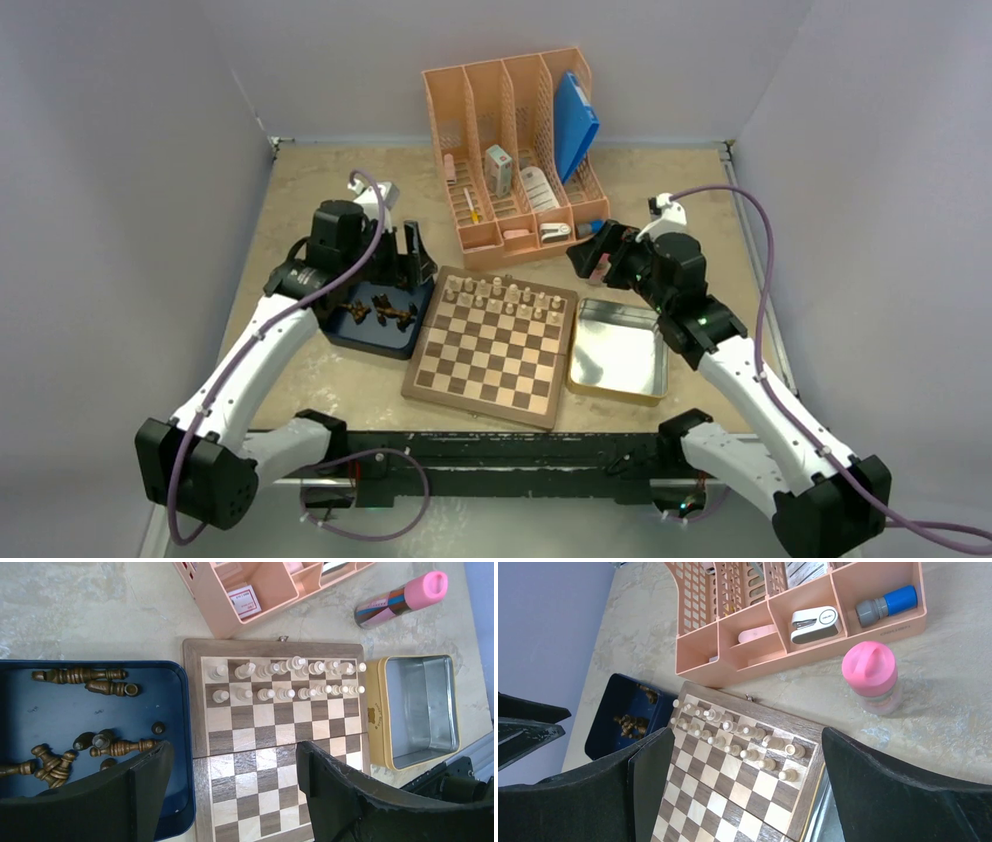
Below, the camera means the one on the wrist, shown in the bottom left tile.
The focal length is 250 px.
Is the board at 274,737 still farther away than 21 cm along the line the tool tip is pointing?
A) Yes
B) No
B
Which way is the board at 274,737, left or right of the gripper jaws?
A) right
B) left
A
